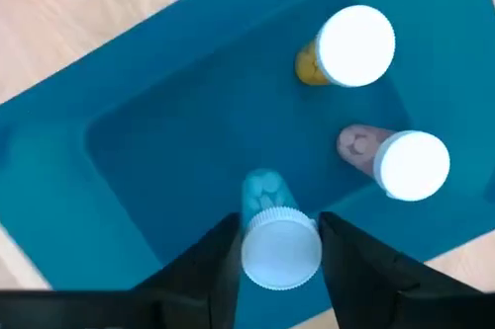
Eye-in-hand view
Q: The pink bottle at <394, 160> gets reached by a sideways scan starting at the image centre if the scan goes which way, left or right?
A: right
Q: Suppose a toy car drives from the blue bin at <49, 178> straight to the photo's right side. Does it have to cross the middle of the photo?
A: yes
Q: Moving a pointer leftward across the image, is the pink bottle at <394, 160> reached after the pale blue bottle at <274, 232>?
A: no
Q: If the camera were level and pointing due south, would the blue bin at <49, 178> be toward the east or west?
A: east
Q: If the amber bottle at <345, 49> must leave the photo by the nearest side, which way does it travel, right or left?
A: right
